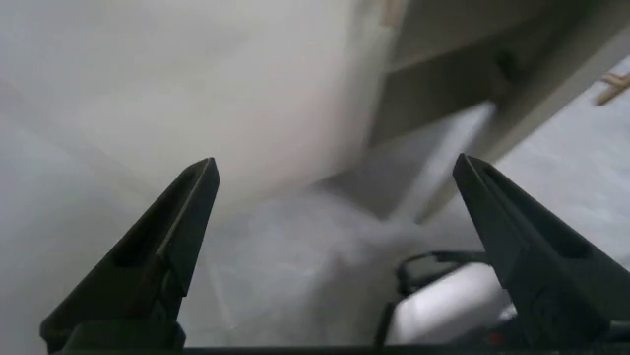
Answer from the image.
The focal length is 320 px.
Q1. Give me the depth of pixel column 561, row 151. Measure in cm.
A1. Roughly 90.5 centimetres.

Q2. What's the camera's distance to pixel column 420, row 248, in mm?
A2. Roughly 795 millimetres.

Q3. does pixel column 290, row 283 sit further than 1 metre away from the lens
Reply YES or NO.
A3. NO.

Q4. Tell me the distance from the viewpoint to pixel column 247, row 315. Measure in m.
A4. Roughly 0.740 metres.

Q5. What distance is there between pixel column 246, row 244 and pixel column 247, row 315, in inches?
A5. Roughly 6.4 inches.

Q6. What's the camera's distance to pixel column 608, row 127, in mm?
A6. Roughly 945 millimetres.

